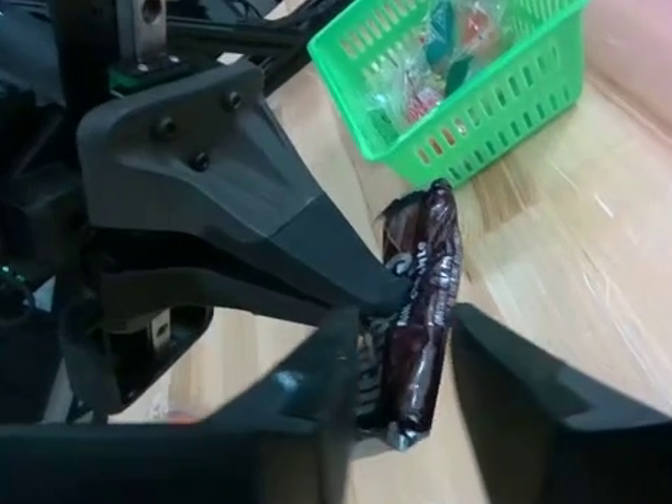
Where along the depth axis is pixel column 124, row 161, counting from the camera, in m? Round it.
~0.10 meters
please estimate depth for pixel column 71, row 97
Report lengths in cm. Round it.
~11 centimeters
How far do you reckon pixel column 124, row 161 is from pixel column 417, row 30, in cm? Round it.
~26 centimeters
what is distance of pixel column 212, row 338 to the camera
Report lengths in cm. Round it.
~30 centimeters
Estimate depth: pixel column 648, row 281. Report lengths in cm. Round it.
~16 centimeters
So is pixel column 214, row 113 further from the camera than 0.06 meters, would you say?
Yes
